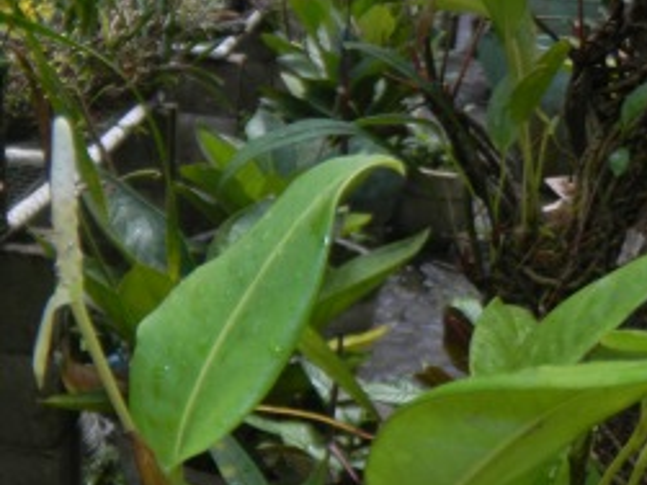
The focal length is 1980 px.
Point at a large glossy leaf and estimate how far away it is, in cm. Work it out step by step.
Position in the image: (235, 318)
Endpoints: (150, 445), (362, 156)
Size in the image = √((362 - 150)² + (445 - 156)²) = 358 px
Real size ≈ 21.3 cm
Depth = focal length × real size / size in the image = 1980 × 21.3 / 358 = 117.8 cm
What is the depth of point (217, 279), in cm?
119.2
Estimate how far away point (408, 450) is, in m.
1.096
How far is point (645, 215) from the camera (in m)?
1.417
